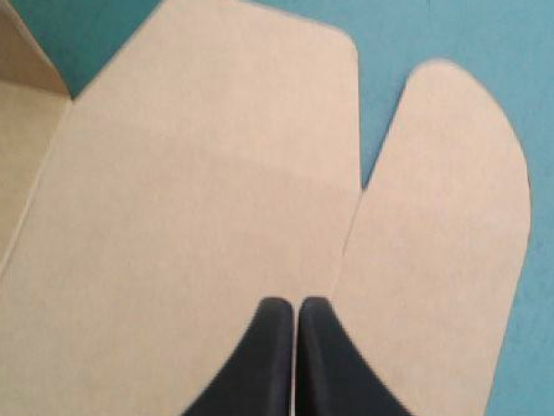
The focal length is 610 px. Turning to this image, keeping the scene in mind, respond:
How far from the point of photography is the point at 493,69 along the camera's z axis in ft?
1.251

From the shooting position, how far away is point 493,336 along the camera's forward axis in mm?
358

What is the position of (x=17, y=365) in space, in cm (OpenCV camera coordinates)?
(-14.7, 8.9, 35.7)

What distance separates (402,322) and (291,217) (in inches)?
3.50

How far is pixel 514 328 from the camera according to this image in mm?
358

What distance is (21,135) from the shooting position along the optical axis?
1.231ft

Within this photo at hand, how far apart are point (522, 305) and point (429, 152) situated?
0.104 metres

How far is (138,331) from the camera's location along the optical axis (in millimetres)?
360

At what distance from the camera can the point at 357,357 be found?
9.6 centimetres

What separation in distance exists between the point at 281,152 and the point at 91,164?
11.6 centimetres

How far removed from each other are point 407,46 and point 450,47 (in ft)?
0.090

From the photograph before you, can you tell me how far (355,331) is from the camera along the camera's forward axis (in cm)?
35.9

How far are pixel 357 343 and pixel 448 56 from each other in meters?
0.187

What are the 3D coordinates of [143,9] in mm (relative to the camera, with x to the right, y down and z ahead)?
(-86, -128, 391)

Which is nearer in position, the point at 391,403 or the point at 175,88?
the point at 391,403

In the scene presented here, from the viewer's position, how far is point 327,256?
36.6 centimetres

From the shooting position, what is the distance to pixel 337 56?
0.384m

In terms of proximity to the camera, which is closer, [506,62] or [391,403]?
[391,403]

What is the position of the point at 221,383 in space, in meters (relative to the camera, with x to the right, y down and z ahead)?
(-0.008, 0.025, 0.088)

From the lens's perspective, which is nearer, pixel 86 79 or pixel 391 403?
pixel 391 403

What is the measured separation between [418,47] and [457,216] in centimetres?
11.0
